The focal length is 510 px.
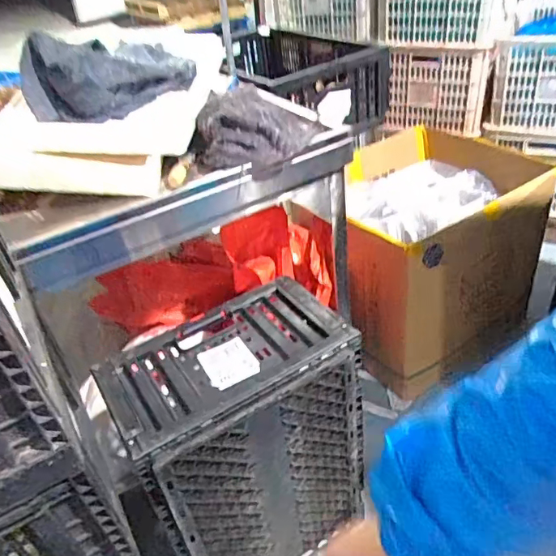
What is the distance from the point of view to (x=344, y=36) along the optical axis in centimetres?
165.0

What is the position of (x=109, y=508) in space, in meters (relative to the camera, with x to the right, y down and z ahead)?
(-0.172, 0.235, 0.522)

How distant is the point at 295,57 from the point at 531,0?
3.119ft

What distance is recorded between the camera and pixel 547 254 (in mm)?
1745

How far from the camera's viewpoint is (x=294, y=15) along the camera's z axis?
5.484 feet

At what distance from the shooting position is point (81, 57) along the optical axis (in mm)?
852

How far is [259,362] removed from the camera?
2.690ft

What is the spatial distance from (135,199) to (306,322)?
354mm

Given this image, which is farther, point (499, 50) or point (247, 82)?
point (499, 50)

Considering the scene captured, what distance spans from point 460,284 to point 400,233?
7.63 inches

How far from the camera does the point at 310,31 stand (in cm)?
167.4

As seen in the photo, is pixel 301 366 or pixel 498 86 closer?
pixel 301 366

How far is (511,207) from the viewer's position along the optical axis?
48.03 inches

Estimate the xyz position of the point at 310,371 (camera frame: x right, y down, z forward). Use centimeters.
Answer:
(5.0, 14.6, 80.1)

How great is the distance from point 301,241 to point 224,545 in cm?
71.2

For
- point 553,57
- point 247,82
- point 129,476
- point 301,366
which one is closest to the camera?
point 129,476

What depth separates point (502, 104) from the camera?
5.453ft

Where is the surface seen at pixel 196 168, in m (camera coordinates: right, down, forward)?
(-0.142, -0.190, 0.894)

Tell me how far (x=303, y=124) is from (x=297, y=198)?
175 millimetres

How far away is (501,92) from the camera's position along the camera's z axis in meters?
1.640

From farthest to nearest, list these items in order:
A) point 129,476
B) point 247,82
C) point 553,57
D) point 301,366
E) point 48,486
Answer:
point 553,57, point 247,82, point 301,366, point 129,476, point 48,486

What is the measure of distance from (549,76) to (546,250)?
55.5 cm

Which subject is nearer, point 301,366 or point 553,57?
point 301,366
